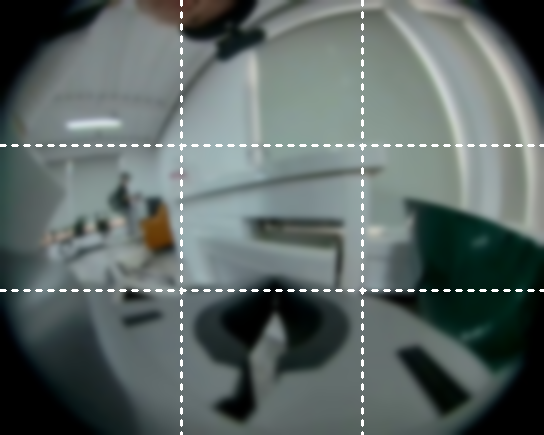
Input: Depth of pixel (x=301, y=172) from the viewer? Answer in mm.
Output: 268
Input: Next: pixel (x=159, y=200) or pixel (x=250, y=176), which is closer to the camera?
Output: pixel (x=250, y=176)
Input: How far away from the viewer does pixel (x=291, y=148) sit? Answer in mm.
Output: 923
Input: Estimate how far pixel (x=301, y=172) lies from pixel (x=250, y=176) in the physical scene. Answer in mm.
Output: 142
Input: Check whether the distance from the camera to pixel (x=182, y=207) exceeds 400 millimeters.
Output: yes
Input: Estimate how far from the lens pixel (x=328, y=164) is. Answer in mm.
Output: 238
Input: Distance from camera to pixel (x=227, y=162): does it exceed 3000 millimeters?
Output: no
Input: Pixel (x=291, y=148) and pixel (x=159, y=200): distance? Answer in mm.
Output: 3717
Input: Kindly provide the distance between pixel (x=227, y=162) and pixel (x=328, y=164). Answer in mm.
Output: 1061
